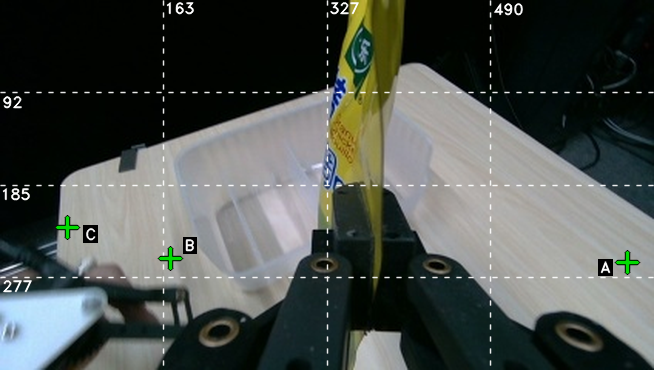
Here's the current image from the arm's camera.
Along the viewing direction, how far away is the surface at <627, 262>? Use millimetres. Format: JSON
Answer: {"estimate_mm": 330}
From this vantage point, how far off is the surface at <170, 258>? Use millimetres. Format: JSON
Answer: {"estimate_mm": 362}
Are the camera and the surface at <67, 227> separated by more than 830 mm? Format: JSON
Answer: {"estimate": false}
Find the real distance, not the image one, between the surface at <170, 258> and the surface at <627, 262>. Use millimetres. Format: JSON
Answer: {"estimate_mm": 469}
